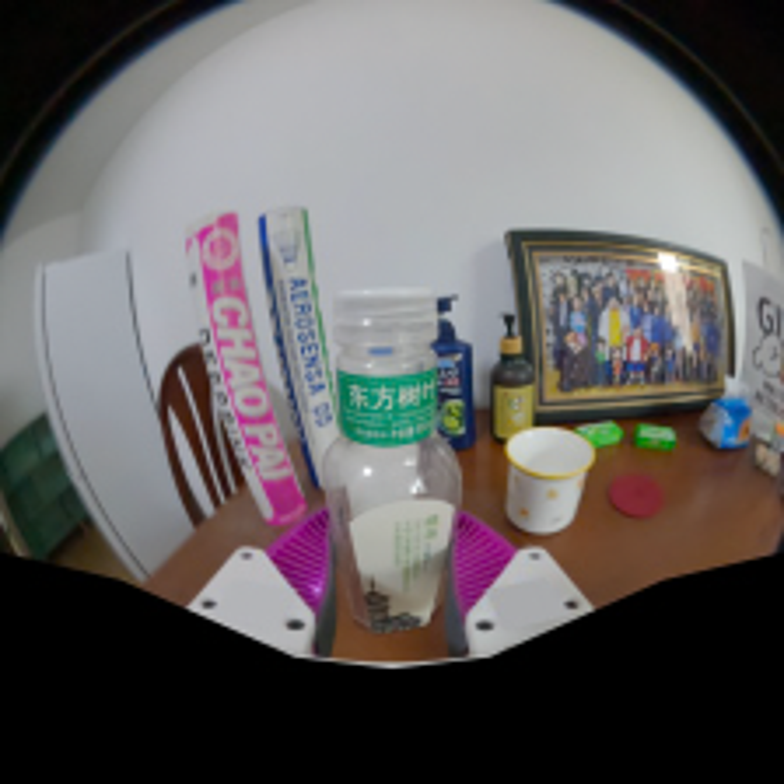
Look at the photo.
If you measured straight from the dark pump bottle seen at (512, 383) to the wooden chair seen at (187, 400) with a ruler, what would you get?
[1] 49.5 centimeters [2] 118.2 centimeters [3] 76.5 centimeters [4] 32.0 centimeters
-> 3
